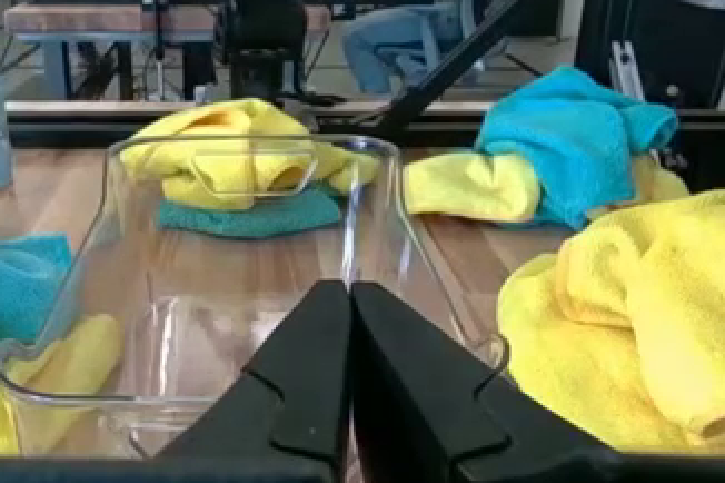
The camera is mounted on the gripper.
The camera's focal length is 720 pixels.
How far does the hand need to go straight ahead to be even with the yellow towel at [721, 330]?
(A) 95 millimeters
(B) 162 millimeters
B
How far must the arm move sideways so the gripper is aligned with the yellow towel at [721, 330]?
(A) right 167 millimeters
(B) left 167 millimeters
A
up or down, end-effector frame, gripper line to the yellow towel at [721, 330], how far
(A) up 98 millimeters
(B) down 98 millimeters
B
